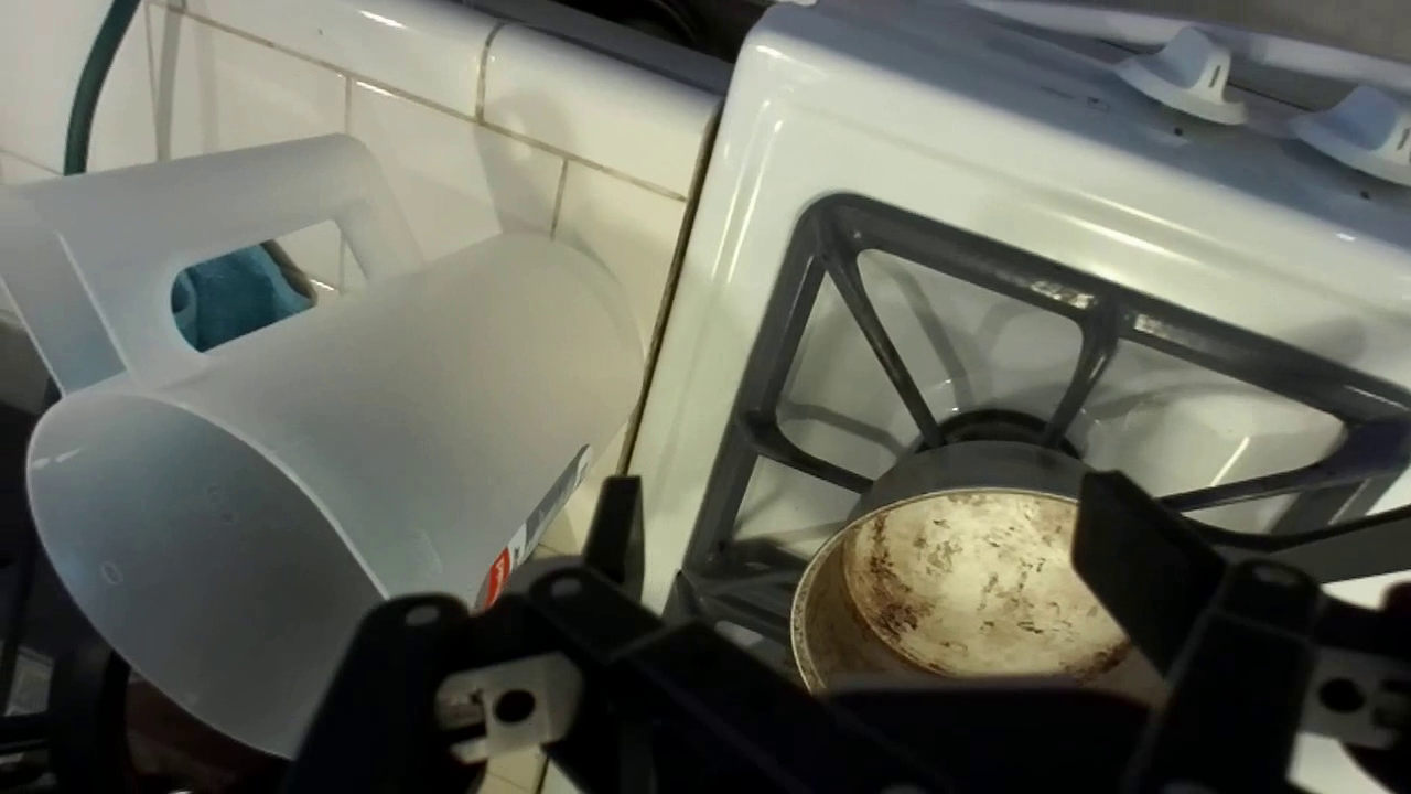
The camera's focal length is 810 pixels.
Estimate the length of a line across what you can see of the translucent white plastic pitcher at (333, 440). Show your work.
Real span ≈ 22.1 cm
Opposite edges: (29, 489), (636, 393)
Span in pixels = √((636 - 29)² + (489 - 393)²) = 615 px
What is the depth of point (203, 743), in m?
0.426
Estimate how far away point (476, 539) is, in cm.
25.6
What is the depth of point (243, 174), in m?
0.242
